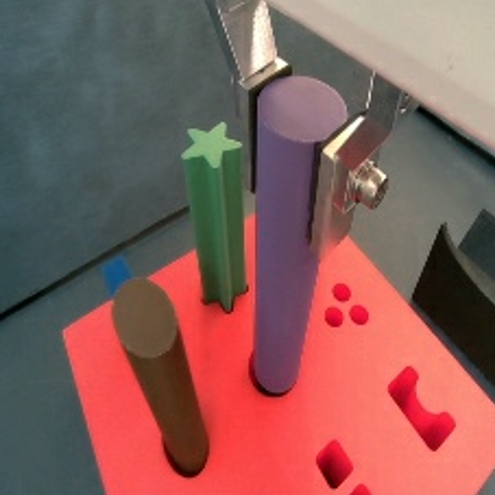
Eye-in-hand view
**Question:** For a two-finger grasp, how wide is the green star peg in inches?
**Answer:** 1.3

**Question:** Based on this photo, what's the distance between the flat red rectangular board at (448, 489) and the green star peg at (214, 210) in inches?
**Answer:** 7.5

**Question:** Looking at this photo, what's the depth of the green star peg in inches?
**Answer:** 8.3

